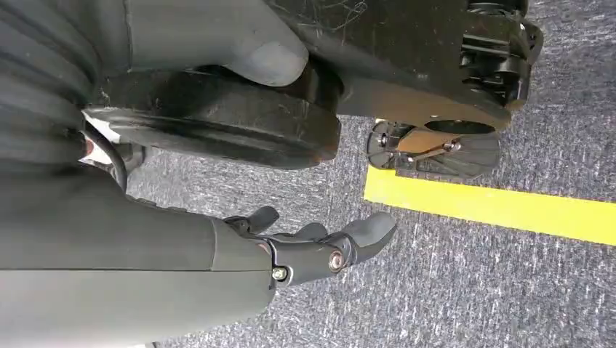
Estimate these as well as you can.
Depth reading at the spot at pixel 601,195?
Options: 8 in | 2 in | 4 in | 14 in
14 in
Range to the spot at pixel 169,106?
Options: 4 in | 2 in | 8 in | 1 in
4 in
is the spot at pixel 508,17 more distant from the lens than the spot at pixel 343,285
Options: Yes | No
No
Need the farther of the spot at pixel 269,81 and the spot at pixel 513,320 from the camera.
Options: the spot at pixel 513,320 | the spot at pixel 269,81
the spot at pixel 513,320
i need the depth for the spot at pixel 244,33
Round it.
4 in.
